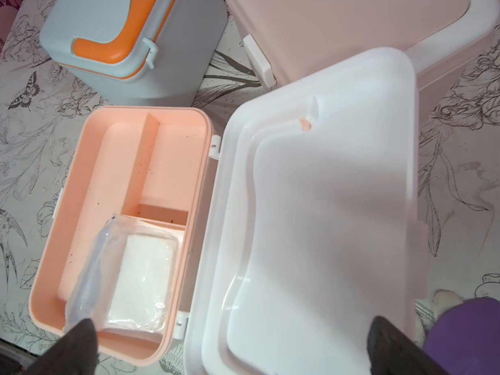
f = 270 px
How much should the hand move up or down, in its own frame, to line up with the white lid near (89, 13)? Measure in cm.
11 up

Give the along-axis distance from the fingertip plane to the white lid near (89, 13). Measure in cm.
31

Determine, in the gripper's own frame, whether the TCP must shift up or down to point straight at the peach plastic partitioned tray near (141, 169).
down

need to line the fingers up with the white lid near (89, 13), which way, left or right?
left

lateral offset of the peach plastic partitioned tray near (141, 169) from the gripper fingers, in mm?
97 to the left

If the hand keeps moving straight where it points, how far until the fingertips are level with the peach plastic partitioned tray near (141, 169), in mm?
203

